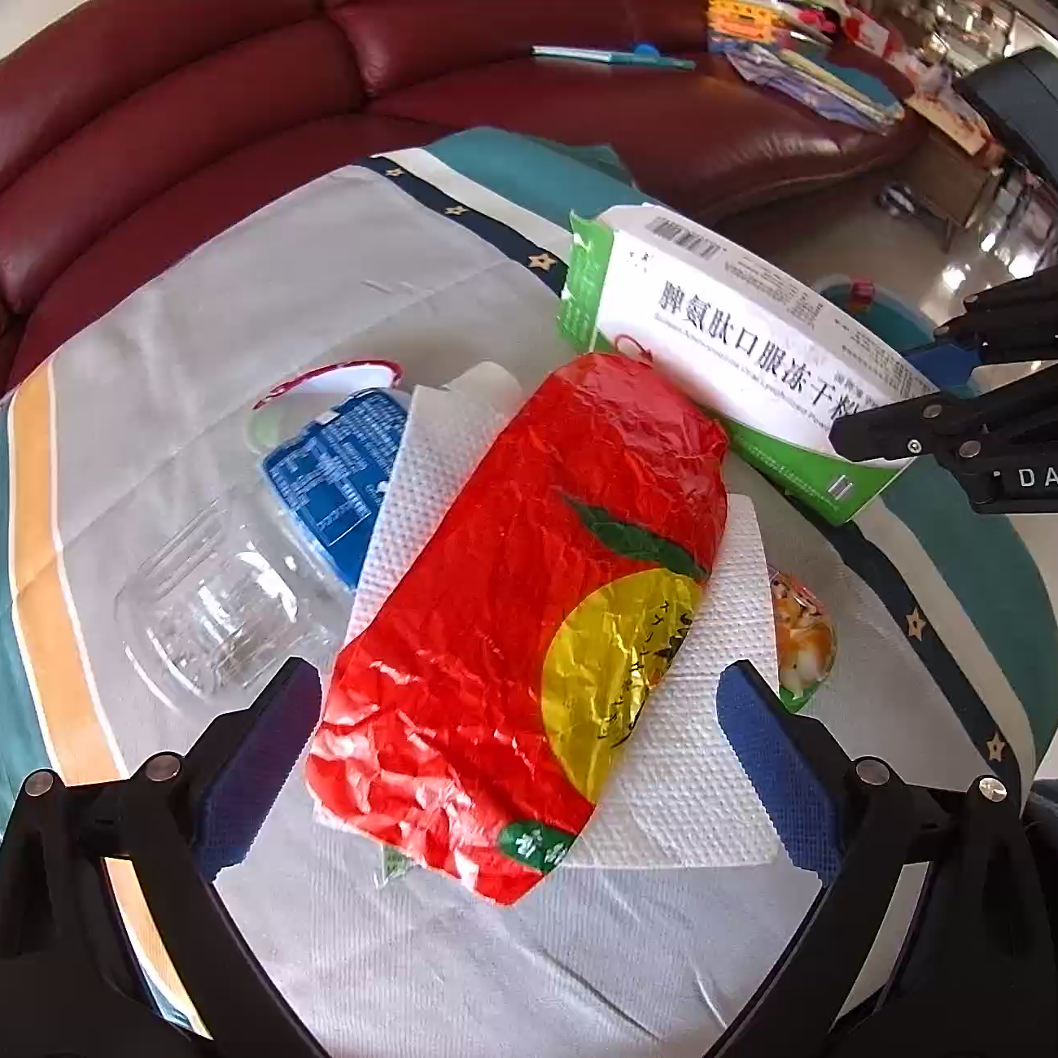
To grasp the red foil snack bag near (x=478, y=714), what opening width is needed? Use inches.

3.0in

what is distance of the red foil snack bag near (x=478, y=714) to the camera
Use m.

0.118m

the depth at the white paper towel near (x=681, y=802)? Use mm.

117mm

